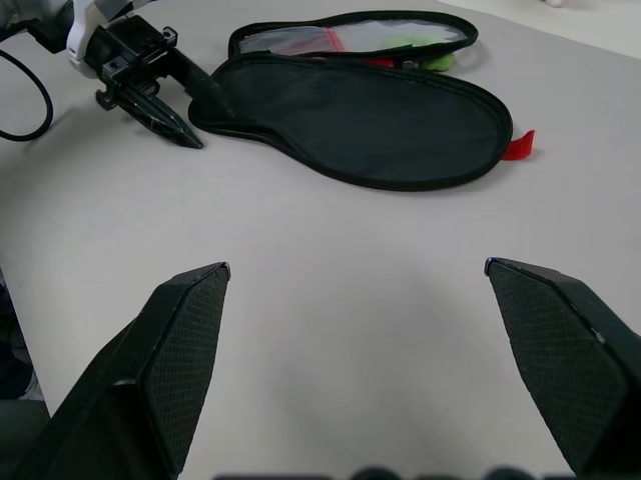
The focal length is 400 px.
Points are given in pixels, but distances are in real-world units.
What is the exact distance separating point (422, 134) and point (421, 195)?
0.224 feet

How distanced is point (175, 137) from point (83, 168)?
0.08 metres

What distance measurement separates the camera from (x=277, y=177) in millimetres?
297

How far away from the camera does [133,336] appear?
6.6 centimetres

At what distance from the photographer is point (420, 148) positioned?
0.994 feet

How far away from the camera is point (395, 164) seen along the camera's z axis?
290 mm

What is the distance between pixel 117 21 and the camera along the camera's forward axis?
12.87 inches

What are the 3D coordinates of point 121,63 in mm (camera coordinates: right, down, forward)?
(-157, -142, 316)

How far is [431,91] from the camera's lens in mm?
359

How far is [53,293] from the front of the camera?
0.786ft

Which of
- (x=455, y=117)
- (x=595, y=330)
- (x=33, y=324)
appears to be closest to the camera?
(x=595, y=330)

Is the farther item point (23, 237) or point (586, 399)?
point (23, 237)

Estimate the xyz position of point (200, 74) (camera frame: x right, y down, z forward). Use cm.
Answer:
(-10.1, -14.5, 34.5)

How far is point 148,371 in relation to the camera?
2.36 inches

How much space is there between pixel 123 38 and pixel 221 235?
19.9 cm

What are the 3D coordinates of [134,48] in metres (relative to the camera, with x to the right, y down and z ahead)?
(-0.147, -0.156, 0.319)

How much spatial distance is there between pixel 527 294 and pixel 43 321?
0.825 ft

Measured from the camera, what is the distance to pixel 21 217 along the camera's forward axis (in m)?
0.28

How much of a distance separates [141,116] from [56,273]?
0.15 m

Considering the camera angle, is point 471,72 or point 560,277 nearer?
point 560,277

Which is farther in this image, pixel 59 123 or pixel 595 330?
pixel 59 123

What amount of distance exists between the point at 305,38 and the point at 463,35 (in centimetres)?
18.2

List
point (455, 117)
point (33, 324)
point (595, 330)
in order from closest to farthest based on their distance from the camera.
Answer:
point (595, 330), point (33, 324), point (455, 117)
